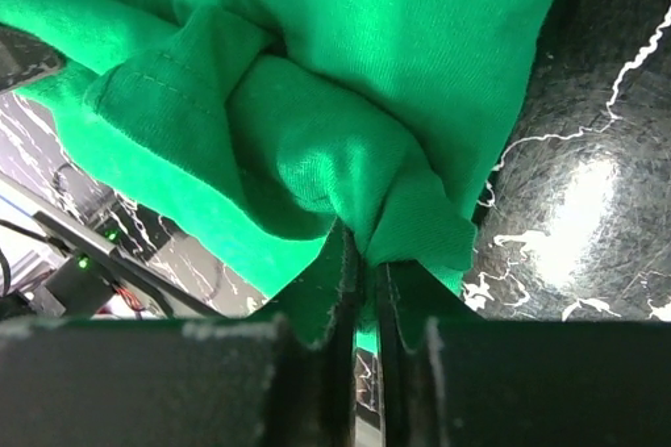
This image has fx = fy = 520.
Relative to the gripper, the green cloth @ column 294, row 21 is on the left.
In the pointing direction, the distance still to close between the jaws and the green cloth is one inch.
